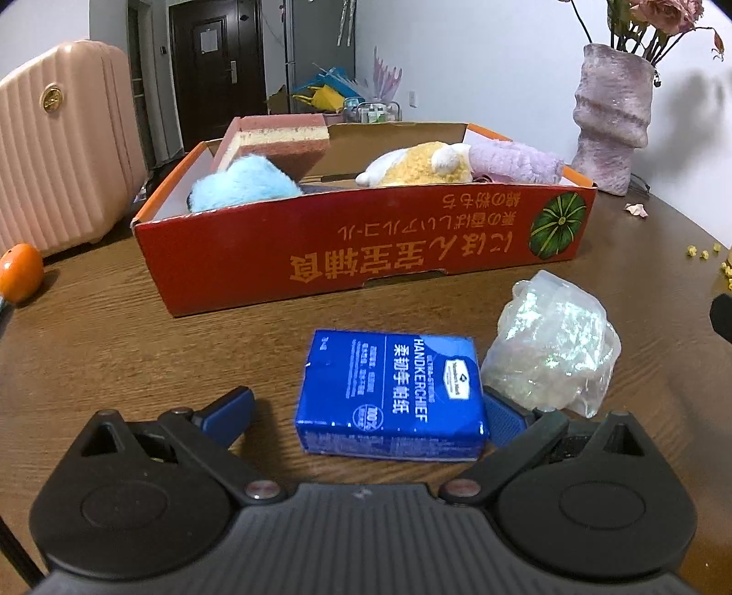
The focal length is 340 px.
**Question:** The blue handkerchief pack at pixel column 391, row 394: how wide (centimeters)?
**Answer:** 7.0

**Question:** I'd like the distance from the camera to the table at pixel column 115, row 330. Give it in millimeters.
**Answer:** 195

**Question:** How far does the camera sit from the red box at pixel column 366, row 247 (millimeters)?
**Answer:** 203

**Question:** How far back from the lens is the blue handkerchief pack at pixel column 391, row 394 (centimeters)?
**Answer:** 12.8

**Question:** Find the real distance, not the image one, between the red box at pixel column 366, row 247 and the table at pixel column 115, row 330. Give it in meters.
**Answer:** 0.185

